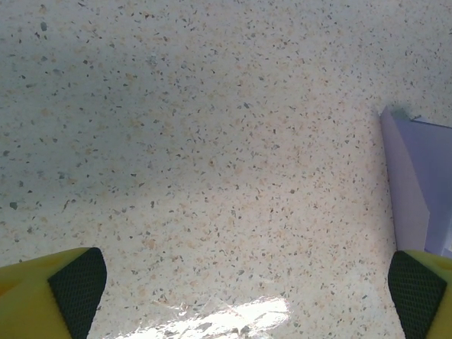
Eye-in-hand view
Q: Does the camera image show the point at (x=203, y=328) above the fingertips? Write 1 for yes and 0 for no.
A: 0.
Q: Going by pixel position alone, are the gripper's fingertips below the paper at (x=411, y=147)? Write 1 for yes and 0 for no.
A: 1.
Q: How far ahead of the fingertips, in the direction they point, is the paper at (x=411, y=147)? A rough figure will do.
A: Looks like 16 cm.
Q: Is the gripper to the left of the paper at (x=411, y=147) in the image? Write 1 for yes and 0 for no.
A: 1
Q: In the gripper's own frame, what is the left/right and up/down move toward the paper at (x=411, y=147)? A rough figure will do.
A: It's 14 cm right and 4 cm down in the gripper's frame.
